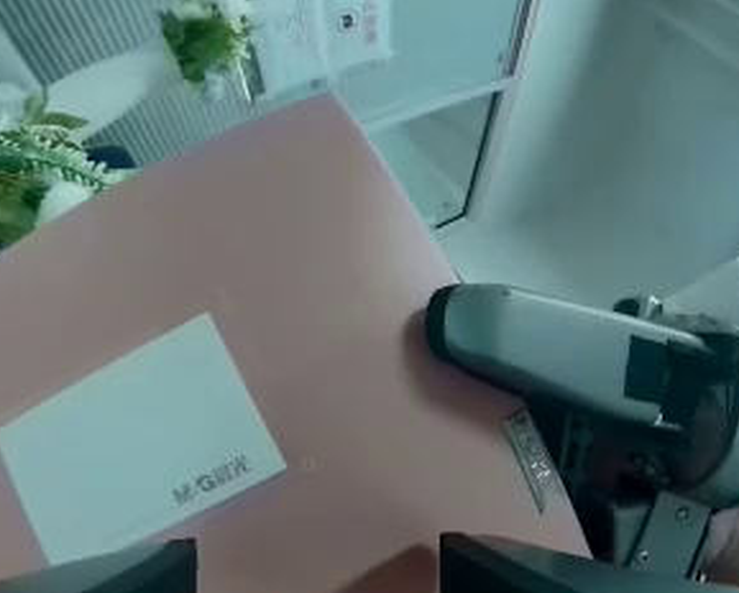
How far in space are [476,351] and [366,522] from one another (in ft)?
0.198

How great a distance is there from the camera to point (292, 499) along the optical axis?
0.335 feet

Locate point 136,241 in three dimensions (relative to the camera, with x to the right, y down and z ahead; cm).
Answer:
(-8.0, -2.1, 12.2)

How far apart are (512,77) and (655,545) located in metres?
1.982

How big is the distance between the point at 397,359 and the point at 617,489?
11.4 centimetres

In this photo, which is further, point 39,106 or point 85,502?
point 39,106

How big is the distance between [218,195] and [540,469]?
144 millimetres

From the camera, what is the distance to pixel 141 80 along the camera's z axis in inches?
17.71

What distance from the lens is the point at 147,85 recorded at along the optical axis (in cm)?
46.0

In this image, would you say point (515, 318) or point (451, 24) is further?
point (451, 24)

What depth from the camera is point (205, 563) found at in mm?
91

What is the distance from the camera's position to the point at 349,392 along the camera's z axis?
115 mm

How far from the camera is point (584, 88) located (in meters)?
2.004

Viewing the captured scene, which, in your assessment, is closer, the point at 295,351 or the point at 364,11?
the point at 295,351

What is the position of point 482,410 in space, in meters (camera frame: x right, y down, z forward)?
(0.037, 0.036, 0.119)

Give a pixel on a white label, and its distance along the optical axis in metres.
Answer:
[141,443], 0.101 metres

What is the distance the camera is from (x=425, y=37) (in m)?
1.301

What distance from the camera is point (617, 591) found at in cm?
4.7
